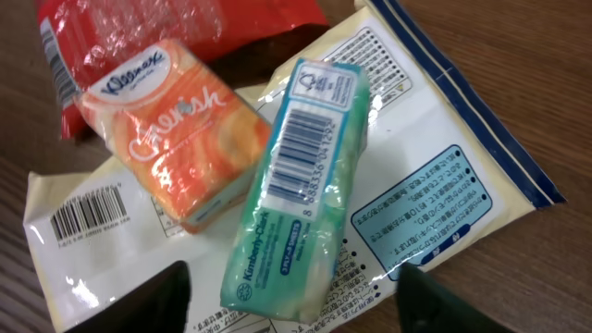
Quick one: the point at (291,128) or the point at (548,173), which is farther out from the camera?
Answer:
point at (548,173)
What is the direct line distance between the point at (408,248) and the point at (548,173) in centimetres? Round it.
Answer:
9
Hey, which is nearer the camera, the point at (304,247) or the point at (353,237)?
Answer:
point at (304,247)
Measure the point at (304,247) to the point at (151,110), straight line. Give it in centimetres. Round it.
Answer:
8
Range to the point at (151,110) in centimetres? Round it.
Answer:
12
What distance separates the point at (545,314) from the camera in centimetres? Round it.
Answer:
14
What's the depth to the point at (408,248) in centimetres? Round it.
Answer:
12
